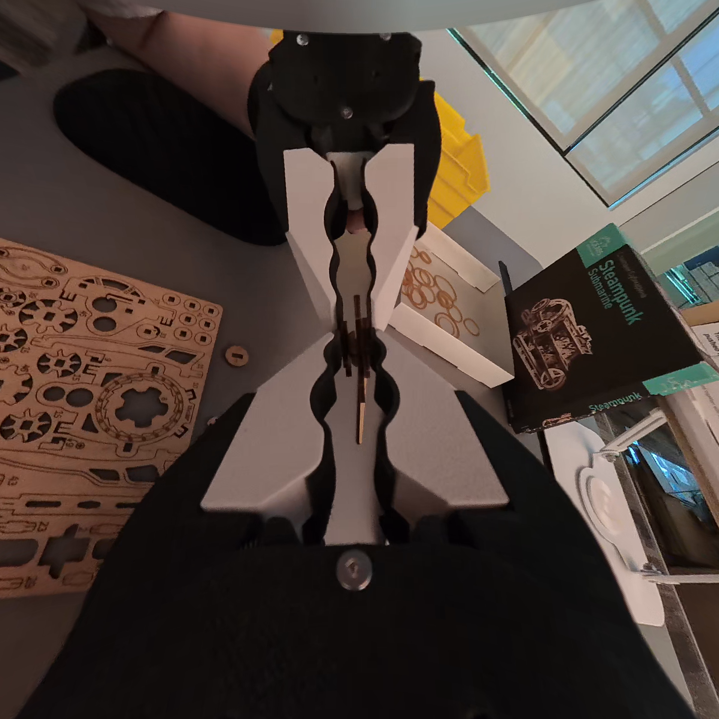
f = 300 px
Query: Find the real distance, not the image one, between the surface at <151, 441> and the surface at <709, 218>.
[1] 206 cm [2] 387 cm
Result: 2
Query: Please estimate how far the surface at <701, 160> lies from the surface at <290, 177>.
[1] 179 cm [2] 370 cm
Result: 2
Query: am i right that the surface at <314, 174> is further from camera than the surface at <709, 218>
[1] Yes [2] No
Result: 2
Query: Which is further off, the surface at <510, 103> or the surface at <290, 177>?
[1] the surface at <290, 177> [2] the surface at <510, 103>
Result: 2
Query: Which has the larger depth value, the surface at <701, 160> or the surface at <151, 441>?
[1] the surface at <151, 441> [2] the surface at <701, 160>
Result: 2
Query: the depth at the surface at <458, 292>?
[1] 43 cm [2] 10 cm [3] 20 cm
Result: 1
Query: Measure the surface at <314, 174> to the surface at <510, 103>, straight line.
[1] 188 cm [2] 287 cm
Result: 2
